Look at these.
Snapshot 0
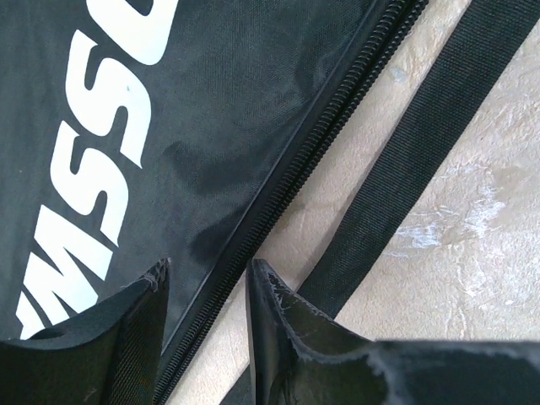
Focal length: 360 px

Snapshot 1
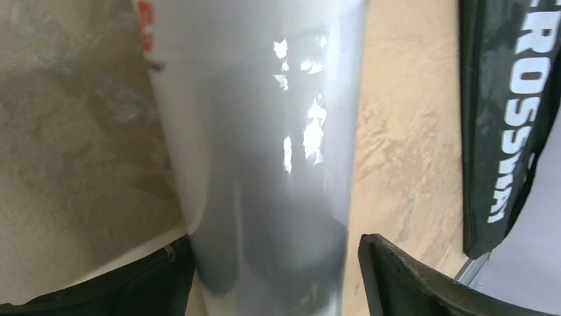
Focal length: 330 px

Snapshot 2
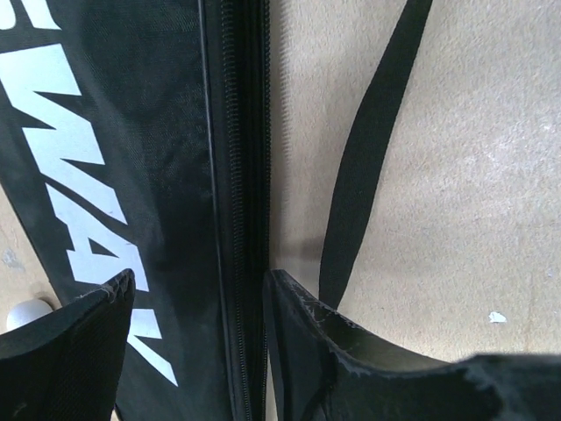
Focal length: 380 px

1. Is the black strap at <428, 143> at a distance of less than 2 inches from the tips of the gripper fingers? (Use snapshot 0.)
No.
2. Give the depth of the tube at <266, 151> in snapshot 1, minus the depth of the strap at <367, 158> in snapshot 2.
-1.0 inches.
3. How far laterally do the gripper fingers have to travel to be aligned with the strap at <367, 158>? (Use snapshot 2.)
Right by 2.2 inches.
